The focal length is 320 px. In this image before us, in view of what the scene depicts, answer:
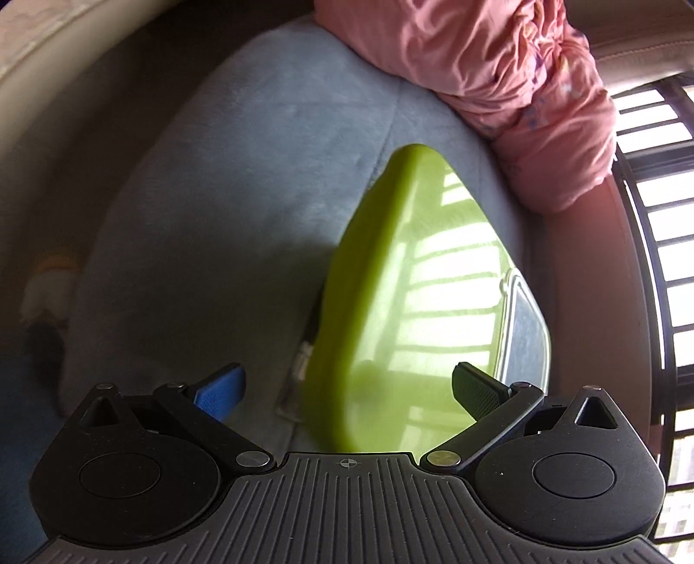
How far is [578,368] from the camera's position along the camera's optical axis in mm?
613

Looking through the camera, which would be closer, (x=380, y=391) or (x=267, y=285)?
(x=380, y=391)

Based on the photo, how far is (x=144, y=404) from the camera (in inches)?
3.18

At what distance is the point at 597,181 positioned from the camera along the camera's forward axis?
0.599 m

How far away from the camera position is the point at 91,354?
177 millimetres

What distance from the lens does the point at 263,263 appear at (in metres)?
0.278

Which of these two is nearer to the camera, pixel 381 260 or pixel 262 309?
pixel 381 260

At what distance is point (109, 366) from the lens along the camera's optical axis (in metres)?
0.182

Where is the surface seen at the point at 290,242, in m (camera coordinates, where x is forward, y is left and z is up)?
(0.299, 0.050, 0.043)

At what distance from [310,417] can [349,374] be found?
0.033 metres

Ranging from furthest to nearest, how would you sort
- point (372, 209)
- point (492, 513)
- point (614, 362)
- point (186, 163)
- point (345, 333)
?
point (614, 362) > point (186, 163) > point (372, 209) > point (345, 333) > point (492, 513)

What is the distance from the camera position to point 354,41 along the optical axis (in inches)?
16.17

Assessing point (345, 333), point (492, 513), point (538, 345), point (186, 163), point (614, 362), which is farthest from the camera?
point (614, 362)

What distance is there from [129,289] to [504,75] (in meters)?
0.587

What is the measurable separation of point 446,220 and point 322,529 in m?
0.208

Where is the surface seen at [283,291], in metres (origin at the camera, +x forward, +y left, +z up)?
(0.289, 0.055, -0.003)

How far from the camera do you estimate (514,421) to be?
0.246 ft

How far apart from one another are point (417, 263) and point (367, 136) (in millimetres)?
292

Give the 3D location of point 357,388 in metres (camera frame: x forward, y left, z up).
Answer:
(0.152, -0.006, -0.048)

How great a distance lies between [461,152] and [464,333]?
1.820 ft

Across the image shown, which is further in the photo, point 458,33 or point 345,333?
point 458,33

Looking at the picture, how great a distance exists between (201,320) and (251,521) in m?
0.214

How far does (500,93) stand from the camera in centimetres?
44.8
